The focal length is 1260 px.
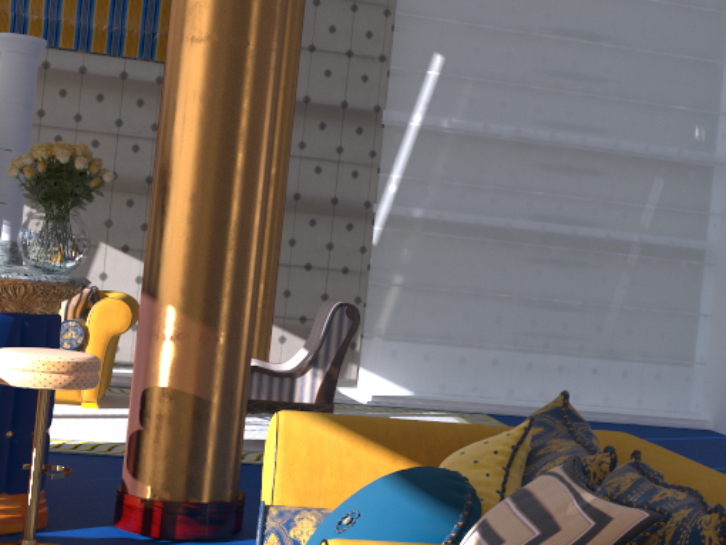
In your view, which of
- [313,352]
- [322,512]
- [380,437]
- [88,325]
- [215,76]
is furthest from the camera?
[88,325]

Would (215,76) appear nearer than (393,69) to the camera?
Yes

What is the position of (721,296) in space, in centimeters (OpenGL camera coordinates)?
(349, -24, -1206)

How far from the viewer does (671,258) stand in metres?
12.2

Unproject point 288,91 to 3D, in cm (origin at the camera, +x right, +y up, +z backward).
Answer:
(-58, 142, -1004)

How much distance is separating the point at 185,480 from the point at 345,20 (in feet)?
23.7

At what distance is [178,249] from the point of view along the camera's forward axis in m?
5.41

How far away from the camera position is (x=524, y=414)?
459 inches

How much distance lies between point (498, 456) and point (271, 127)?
3052mm

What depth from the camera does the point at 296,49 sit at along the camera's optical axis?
33.1 feet

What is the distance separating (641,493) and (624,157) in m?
10.1

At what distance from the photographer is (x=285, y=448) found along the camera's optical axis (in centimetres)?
319

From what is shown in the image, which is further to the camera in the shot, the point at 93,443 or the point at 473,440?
the point at 93,443

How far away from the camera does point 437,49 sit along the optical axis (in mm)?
11804

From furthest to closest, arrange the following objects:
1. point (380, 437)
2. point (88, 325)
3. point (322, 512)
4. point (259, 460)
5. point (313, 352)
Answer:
point (88, 325)
point (313, 352)
point (259, 460)
point (380, 437)
point (322, 512)

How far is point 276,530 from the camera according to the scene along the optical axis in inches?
117

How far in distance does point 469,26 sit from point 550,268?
95.1 inches

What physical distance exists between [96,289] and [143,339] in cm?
473

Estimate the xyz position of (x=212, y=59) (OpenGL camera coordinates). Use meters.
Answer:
(-0.62, 0.90, -5.40)

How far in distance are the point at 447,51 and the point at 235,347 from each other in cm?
689

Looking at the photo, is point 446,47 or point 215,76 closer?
point 215,76

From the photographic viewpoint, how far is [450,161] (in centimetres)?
1184

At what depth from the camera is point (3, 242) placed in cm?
642
